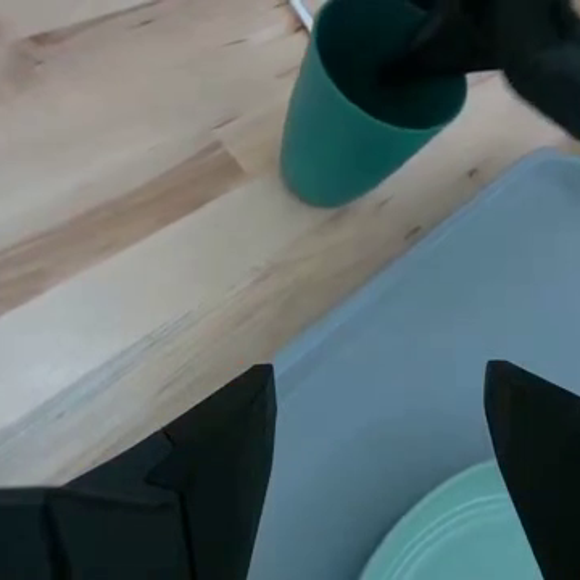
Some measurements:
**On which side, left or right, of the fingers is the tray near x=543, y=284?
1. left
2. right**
2.

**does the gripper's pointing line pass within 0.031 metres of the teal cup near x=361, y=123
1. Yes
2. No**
2.

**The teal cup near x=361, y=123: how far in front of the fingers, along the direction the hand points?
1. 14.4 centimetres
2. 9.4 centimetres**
1.

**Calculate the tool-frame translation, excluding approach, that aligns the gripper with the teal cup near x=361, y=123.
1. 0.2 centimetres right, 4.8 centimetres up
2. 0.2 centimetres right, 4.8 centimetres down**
1.

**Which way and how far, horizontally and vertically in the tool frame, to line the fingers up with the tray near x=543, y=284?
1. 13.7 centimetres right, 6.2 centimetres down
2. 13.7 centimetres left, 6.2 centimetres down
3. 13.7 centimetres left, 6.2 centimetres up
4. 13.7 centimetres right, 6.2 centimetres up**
1.

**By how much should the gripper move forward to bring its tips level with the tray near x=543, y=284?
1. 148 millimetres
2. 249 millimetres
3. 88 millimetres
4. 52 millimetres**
2.

